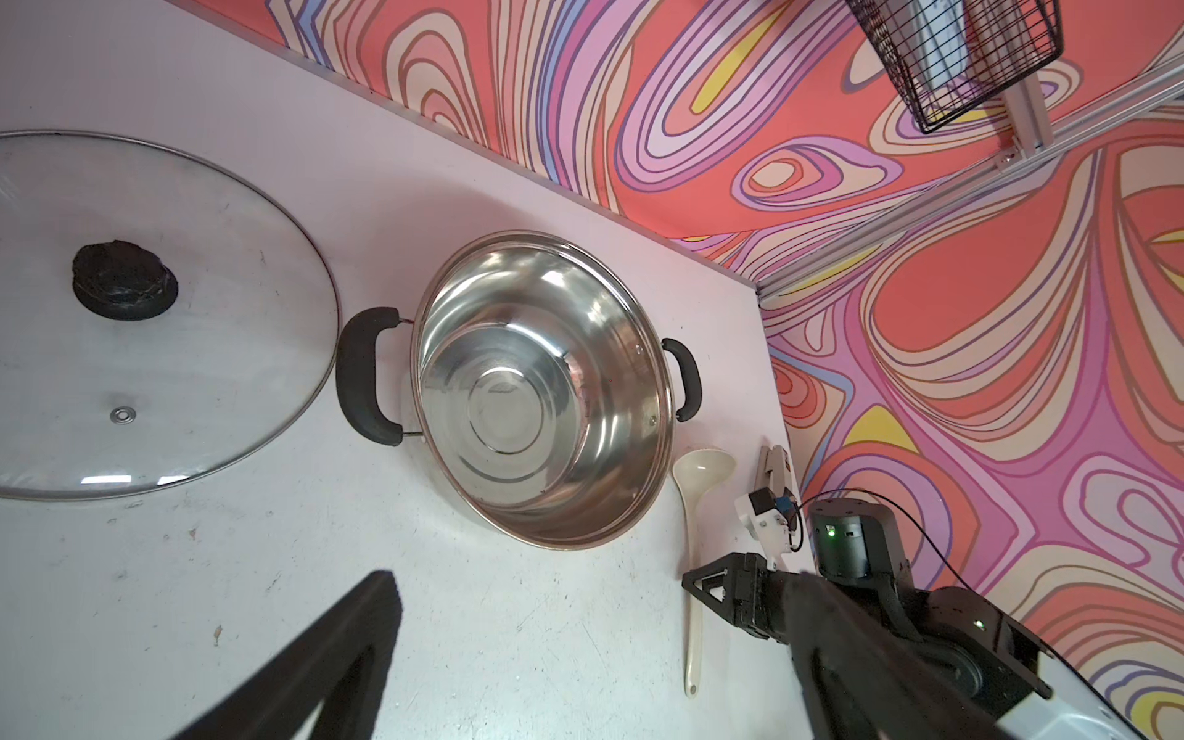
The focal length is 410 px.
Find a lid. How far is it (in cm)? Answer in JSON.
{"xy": [170, 296], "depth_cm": 28.0}
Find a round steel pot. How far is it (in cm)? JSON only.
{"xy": [540, 378], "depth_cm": 47.9}
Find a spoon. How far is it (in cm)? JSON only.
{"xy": [705, 468], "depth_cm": 60.8}
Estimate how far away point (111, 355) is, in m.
0.273
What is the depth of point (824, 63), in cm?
50.1
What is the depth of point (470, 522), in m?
0.385
